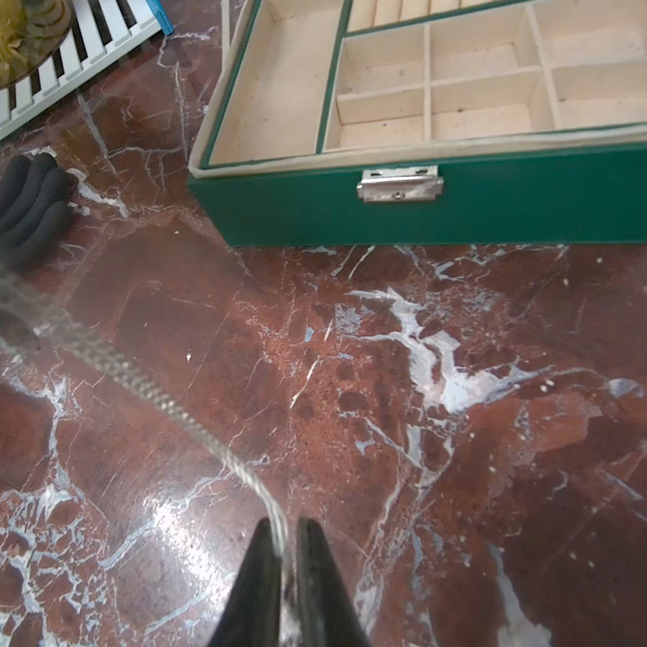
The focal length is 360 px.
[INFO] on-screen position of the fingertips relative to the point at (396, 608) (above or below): above
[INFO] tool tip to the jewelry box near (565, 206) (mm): 177
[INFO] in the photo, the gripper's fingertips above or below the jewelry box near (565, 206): below
